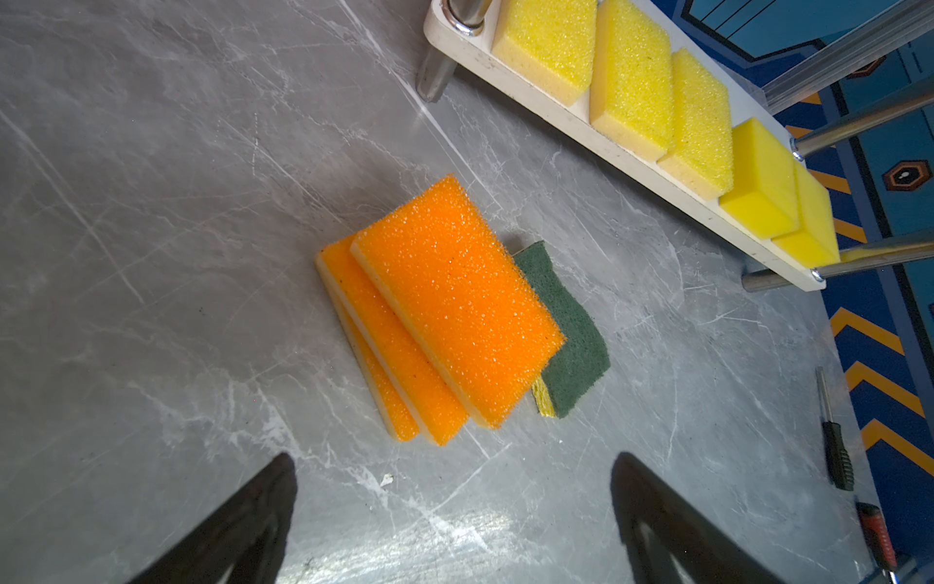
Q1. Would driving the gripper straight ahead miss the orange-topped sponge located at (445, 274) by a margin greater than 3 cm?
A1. no

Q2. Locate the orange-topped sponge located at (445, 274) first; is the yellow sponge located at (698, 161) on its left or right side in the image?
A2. right

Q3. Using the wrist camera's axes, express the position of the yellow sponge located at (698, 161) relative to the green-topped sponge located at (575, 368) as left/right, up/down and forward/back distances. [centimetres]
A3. 10.8 cm right, 15.3 cm up, 1.9 cm forward

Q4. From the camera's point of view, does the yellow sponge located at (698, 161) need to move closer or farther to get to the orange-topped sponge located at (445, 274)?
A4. closer

